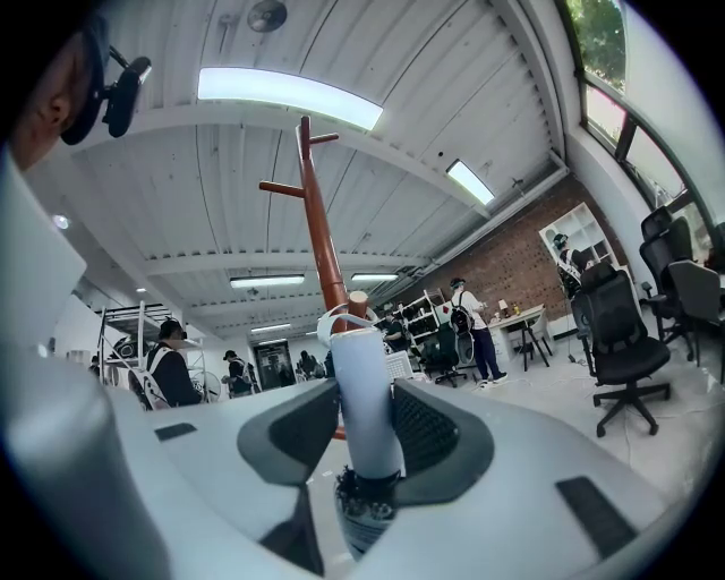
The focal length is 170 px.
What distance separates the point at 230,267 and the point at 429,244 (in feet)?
12.932

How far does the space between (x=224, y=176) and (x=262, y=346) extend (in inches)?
204.29

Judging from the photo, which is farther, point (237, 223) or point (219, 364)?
point (219, 364)

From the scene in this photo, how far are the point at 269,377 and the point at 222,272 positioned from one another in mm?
3896

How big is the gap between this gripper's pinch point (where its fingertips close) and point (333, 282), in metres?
0.145

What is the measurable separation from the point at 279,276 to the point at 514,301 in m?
4.449

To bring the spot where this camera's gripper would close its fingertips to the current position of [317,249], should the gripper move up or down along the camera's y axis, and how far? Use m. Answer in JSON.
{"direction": "up", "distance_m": 0.119}

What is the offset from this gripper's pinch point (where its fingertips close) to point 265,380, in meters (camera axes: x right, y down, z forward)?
(-3.192, 2.710, 4.592)

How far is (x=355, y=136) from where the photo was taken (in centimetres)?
119.8

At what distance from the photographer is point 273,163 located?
130.3cm

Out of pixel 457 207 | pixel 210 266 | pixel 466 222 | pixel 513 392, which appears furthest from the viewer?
pixel 466 222

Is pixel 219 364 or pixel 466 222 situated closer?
pixel 466 222

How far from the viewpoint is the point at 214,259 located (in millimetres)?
2022

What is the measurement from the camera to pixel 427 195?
231.1cm

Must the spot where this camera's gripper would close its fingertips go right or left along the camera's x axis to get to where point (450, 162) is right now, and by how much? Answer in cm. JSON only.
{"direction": "right", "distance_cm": 110.9}

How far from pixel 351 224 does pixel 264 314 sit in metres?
3.909

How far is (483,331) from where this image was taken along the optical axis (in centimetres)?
227.1

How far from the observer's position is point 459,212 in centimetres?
287.8

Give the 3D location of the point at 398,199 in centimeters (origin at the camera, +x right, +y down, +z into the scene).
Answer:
(46.9, -135.7, 227.2)

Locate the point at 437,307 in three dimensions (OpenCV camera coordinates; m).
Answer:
(1.663, 0.318, 3.773)

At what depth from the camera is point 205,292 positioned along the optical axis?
9.068 ft

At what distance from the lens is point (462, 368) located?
3.317 metres

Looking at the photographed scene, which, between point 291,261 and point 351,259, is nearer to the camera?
point 291,261

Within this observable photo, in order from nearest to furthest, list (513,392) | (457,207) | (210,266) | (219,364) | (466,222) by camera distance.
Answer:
1. (513,392)
2. (210,266)
3. (457,207)
4. (466,222)
5. (219,364)

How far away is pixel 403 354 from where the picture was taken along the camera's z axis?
160.9 centimetres

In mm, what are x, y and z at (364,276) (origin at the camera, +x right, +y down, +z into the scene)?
(-30, -347, 3512)

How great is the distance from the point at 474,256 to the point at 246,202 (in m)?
4.255
